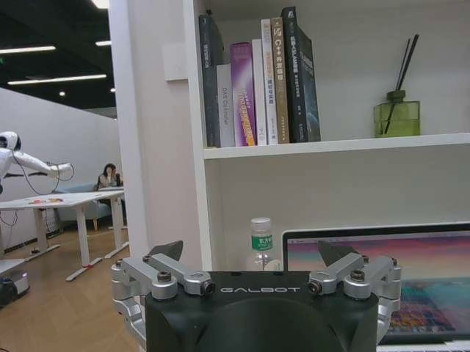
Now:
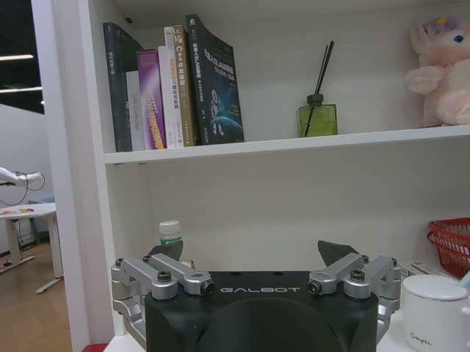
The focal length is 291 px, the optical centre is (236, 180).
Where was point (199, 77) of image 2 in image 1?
[296, 71]
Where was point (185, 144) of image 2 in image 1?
[280, 141]
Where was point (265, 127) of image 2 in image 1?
[341, 124]
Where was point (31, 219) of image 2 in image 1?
[55, 209]
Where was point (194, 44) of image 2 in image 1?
[292, 37]
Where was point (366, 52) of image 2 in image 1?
[451, 46]
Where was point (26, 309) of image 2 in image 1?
[59, 295]
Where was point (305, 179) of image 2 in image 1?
[380, 177]
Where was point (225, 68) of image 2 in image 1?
[307, 62]
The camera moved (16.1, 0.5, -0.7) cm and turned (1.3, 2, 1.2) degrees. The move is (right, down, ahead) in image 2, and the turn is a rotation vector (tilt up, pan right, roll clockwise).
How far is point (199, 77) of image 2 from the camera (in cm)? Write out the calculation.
Same point in image 1: (296, 71)
Lens distortion: small
Without the rotation = (296, 71) rotated by (-1.3, -2, -1.2) degrees = (283, 78)
Parallax in x = 283 - 199 = 84 px
Pixels from centre = 283 - 236 = 47 px
Depth = (focal length × move right - pixels from centre × move ahead) / parallax = (291 × 16.1 - 47 × (-0.7)) / 84 = (4685.1 - (-32.9)) / 84 = 4718 / 84 = 56.2 cm
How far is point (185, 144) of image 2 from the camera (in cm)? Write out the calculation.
Same point in image 1: (280, 141)
Lens distortion: small
Without the rotation = (280, 141) rotated by (-1.3, -2, -1.2) degrees = (269, 147)
Parallax in x = 269 - 185 = 84 px
Pixels from centre = 269 - 236 = 33 px
Depth = (focal length × move right - pixels from centre × move ahead) / parallax = (291 × 16.1 - 33 × (-0.7)) / 84 = (4685.1 - (-23.1)) / 84 = 4708.2 / 84 = 56.0 cm
